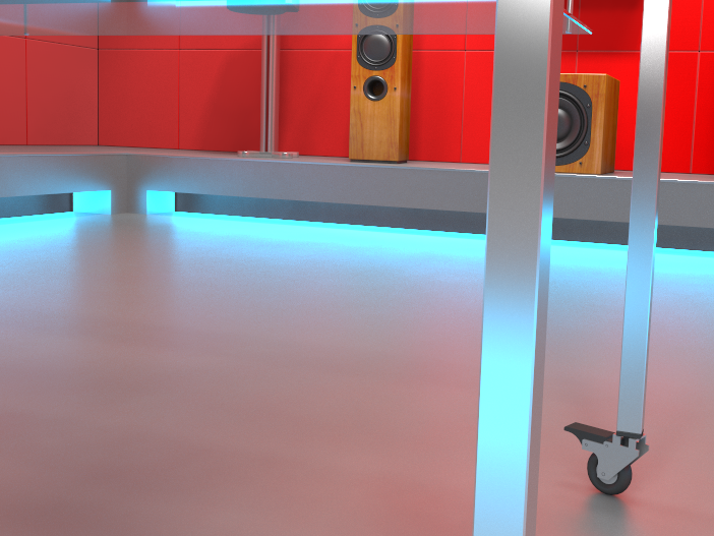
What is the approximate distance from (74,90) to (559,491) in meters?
4.19

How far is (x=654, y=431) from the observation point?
115 cm

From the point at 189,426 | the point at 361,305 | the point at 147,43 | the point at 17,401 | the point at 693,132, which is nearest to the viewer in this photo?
the point at 189,426

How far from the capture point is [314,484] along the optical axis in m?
0.96

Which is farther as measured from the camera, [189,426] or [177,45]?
[177,45]

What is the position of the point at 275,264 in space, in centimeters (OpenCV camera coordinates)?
(-22, -1, 250)

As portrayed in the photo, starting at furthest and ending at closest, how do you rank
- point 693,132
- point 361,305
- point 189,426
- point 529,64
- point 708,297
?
point 693,132, point 708,297, point 361,305, point 189,426, point 529,64

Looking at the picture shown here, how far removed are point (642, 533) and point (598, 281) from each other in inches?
61.9

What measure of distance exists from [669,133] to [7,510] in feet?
10.8

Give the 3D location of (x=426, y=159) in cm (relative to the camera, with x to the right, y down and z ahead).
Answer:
(32, -50, 410)

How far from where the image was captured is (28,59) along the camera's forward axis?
4.34 m

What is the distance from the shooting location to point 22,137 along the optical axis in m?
4.36

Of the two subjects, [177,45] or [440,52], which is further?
[177,45]

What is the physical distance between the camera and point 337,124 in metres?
4.26

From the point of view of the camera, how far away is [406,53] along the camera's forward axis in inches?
142

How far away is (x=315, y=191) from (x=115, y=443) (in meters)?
2.45

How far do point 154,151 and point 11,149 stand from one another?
651 millimetres

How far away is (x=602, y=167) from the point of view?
3.22 metres

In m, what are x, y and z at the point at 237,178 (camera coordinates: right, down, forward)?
(-0.47, -0.36, 3.60)

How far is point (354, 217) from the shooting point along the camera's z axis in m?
3.64

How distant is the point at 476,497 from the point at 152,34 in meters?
0.82

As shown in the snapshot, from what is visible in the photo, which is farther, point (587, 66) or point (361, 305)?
point (587, 66)

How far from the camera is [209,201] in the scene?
12.8 ft
